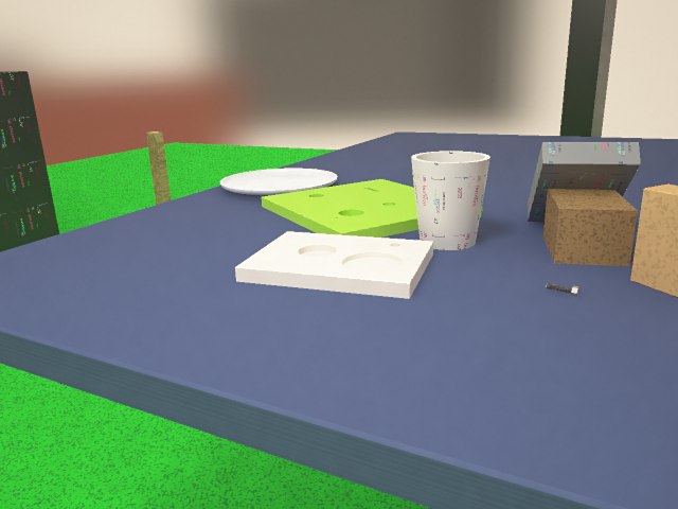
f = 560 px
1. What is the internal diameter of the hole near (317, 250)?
~0.033 m
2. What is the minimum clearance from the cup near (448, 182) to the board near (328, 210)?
~0.021 m
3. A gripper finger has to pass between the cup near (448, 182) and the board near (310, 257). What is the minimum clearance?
~0.013 m
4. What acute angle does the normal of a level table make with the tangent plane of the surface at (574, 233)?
~0°
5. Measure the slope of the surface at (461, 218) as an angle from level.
~83°
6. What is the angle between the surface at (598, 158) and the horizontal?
~51°
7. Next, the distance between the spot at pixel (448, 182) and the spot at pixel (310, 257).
~0.132 m
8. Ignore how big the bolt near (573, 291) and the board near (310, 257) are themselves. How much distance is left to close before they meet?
~0.091 m
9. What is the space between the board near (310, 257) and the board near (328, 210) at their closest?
~0.006 m
